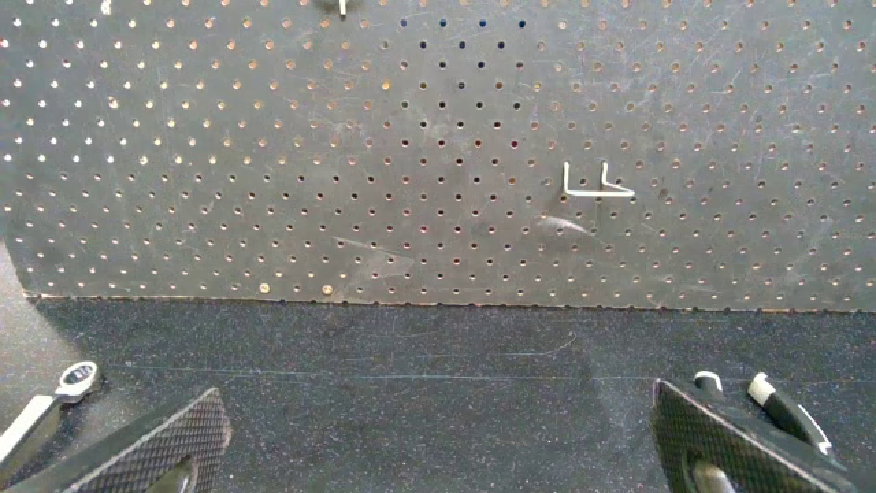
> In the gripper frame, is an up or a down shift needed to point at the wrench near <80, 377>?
down
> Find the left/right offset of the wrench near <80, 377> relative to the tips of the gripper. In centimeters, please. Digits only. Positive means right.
-24.6
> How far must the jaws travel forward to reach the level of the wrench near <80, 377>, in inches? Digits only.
5.5
